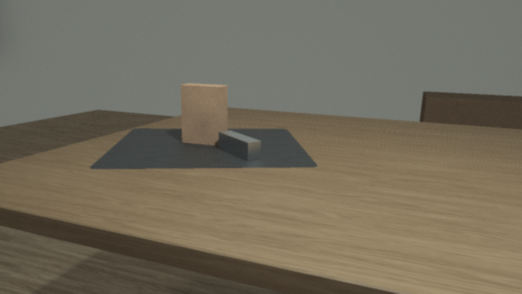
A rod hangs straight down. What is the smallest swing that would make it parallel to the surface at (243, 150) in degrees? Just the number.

0

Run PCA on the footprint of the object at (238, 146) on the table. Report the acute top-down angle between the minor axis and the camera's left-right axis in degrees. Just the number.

35

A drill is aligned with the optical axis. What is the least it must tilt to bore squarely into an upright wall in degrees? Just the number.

14

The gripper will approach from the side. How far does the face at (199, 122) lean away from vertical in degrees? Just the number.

0

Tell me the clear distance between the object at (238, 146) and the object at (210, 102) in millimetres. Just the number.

14

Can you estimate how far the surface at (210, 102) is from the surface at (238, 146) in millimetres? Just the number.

134

